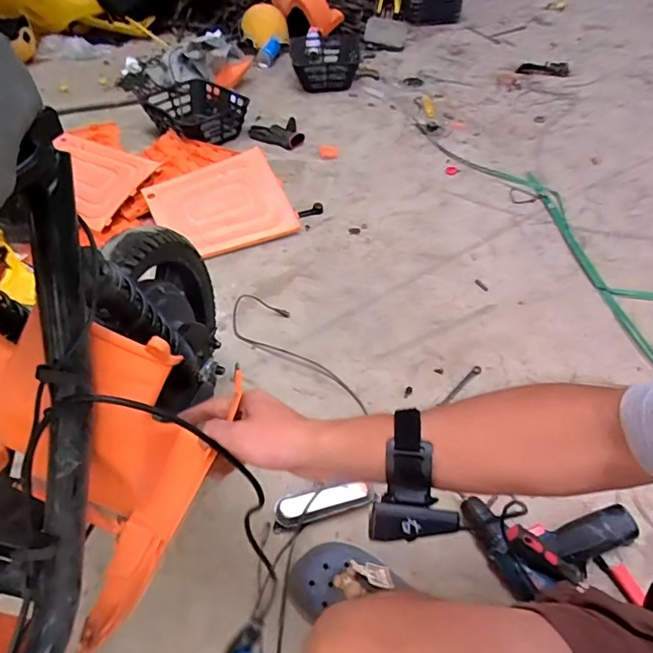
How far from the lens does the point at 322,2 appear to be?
7.327 ft

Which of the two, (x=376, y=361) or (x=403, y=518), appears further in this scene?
(x=376, y=361)

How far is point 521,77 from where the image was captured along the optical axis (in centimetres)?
211.7

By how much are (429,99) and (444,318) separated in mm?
1270

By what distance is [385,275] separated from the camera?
1.145m

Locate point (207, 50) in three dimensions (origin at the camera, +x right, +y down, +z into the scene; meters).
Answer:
(-0.460, -1.069, 1.869)

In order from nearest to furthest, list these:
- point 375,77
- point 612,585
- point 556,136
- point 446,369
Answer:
point 612,585 → point 446,369 → point 556,136 → point 375,77

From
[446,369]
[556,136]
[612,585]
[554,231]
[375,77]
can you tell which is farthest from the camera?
[375,77]

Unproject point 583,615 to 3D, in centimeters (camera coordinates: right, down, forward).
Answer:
(16.2, 18.2, 30.4)

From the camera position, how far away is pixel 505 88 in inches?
80.72

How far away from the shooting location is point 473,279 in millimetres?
1137

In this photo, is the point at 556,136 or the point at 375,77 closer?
the point at 556,136

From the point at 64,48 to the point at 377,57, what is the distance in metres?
1.401

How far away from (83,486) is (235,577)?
1.244ft

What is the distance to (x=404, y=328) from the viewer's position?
3.340 ft

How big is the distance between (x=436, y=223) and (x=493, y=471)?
1.005 meters

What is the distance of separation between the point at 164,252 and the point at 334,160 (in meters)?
0.998

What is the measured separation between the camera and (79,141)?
134.2 cm

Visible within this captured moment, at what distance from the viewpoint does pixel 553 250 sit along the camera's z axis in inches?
47.48

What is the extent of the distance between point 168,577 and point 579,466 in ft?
2.008

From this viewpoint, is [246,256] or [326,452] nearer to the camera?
[326,452]

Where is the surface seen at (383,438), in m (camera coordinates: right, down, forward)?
(0.045, 0.088, 0.382)

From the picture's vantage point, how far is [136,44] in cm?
216.9
